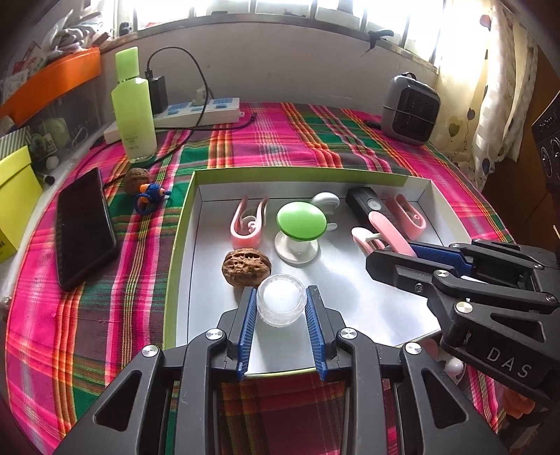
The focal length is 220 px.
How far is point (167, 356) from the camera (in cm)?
6.6
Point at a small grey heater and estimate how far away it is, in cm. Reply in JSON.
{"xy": [411, 108], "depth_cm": 28.6}
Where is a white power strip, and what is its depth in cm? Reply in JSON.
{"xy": [224, 109], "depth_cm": 28.8}
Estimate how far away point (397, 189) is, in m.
0.20
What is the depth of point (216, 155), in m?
0.23
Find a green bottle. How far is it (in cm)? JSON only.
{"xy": [131, 93], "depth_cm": 16.0}
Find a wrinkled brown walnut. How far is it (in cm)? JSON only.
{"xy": [245, 266], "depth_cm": 12.4}
